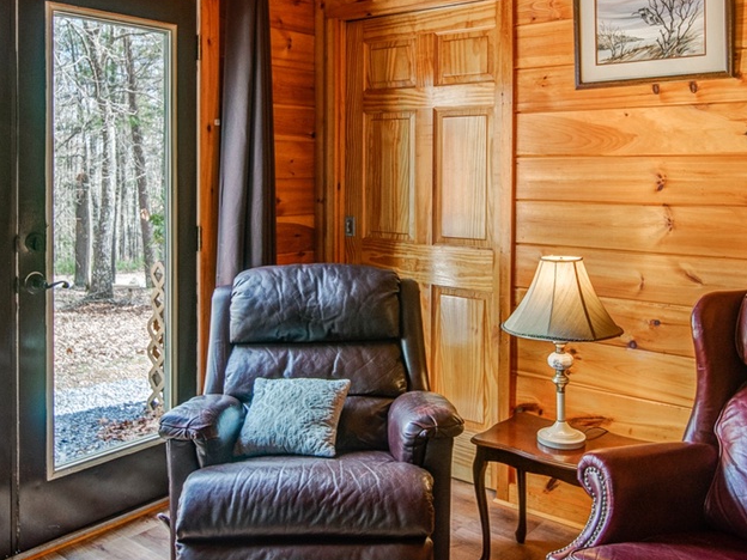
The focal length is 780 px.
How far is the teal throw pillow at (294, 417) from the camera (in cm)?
251.4
